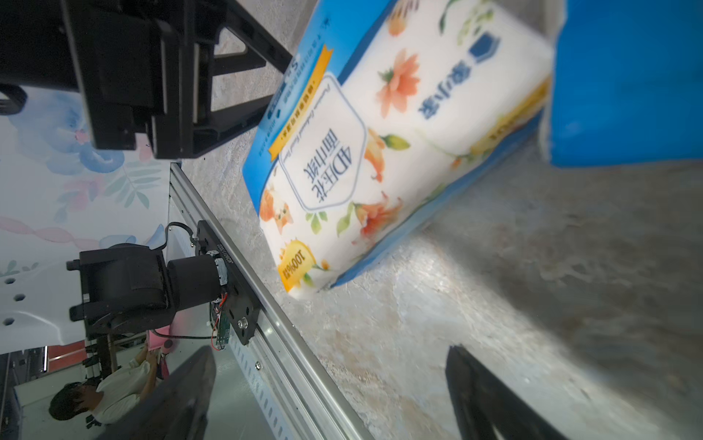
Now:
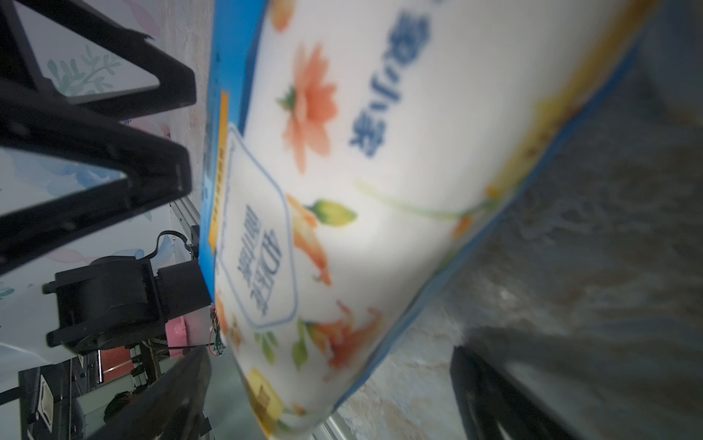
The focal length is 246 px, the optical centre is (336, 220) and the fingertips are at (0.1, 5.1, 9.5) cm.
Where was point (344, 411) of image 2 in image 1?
[358, 406]
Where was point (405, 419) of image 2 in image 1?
[422, 413]
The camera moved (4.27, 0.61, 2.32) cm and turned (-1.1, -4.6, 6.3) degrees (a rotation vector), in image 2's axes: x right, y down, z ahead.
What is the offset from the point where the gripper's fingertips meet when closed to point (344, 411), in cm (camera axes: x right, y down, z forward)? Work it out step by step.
Match in image 1: (358, 406)
Lens distortion: small
Corrected for the turn = (358, 406) rotated by (1.1, 4.6, -6.3) degrees = (398, 397)
Parallax in x = 398 - 344 = 54 px
Pixels from centre = 398 - 336 = 62 px
Depth = (focal length × move right - pixels from centre × move ahead) / parallax = (246 × 4.27 - 62 × 2.32) / 54 = (1050.42 - 143.84) / 54 = 906.58 / 54 = 16.8 cm
Right of the camera ≈ 0.6 cm
Down from the camera ≈ 12.2 cm
Offset = (right, down, depth) - fingertips = (0.6, 12.2, 16.8) - (0.1, 5.1, 9.5) = (0.5, 7.1, 7.3) cm
Would closing now pinch that exact spot? no
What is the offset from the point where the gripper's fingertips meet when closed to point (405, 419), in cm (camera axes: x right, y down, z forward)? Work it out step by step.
Match in image 1: (422, 413)
Lens distortion: small
Corrected for the turn = (422, 413) rotated by (1.1, 4.6, -6.3) degrees = (465, 400)
Parallax in x = 465 - 405 = 60 px
Pixels from centre = 465 - 336 = 129 px
Depth = (focal length × move right - pixels from centre × move ahead) / parallax = (246 × 4.27 - 129 × 2.32) / 60 = (1050.42 - 299.28) / 60 = 751.14 / 60 = 12.5 cm
Right of the camera ≈ 3.6 cm
Down from the camera ≈ 9.4 cm
Offset = (right, down, depth) - fingertips = (3.6, 9.4, 12.5) - (0.1, 5.1, 9.5) = (3.5, 4.3, 3.0) cm
Would closing now pinch that exact spot? no
